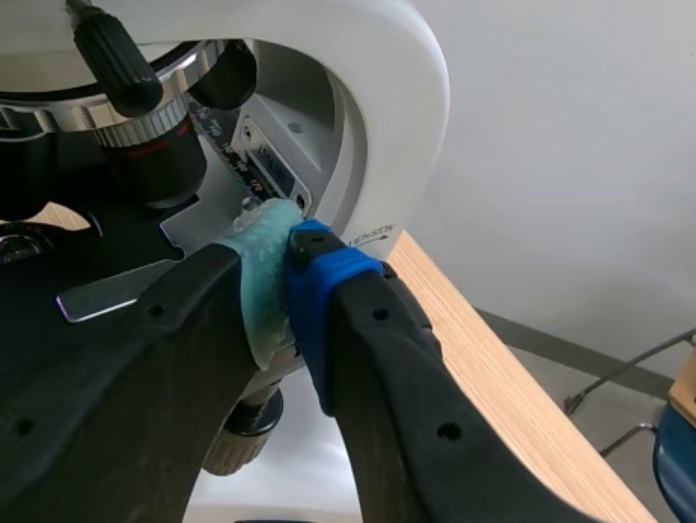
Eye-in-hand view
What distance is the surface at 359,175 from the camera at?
Relative to the camera, the surface at 359,175 sits at a depth of 19.6 centimetres.
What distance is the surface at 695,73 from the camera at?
Relative to the camera, the surface at 695,73 sits at a depth of 98.6 centimetres.
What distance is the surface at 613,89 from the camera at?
Relative to the camera, the surface at 613,89 sits at a depth of 101.4 centimetres.
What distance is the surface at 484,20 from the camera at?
Relative to the camera, the surface at 484,20 sits at a depth of 94.1 centimetres.
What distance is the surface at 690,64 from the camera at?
Relative to the camera, the surface at 690,64 sits at a depth of 97.6 centimetres.
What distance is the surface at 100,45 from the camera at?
Relative to the camera, the surface at 100,45 sits at a depth of 9.0 centimetres.
